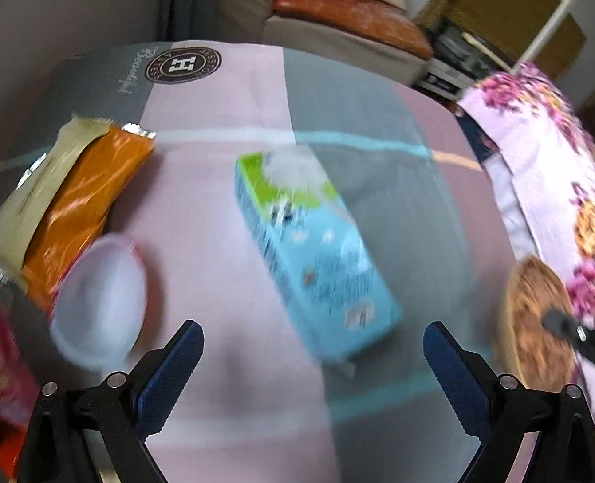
**Point to a blue milk carton, then give the depth in centimeters. Write "not visible" for anything that's not in the picture.**
(x=316, y=253), 14cm

**Find the depth of the white plastic cup. No need to be exact. Tell me briefly. Write "not visible" for anything that's not in the picture.**
That's 13cm.

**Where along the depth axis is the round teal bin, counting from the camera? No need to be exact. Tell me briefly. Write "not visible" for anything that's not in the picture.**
not visible

